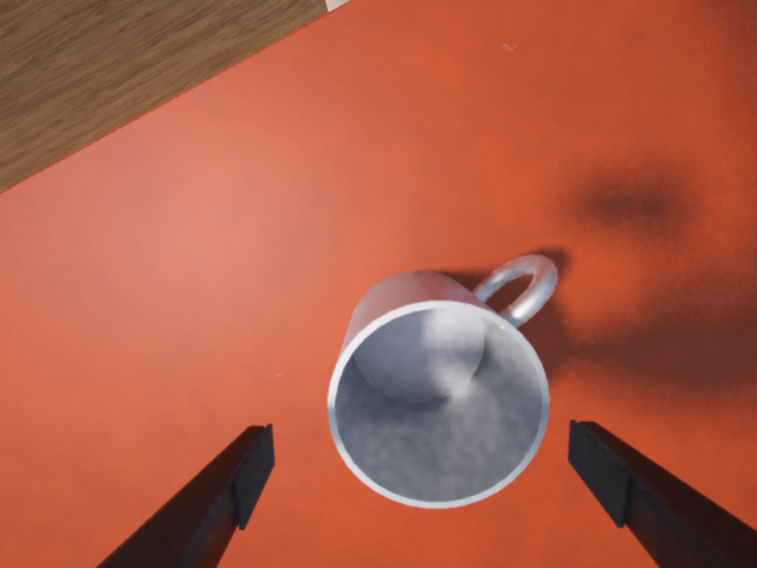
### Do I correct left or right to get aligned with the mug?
right

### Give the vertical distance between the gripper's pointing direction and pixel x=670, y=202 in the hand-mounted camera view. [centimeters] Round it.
9 centimetres up

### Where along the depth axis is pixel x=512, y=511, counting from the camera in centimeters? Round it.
roughly 27 centimetres

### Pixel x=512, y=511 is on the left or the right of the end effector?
right

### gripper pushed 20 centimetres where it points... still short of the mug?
no

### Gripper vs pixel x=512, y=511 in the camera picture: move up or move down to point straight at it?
down

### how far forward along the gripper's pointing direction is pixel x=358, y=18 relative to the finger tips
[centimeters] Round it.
roughly 11 centimetres

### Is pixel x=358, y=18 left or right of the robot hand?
left

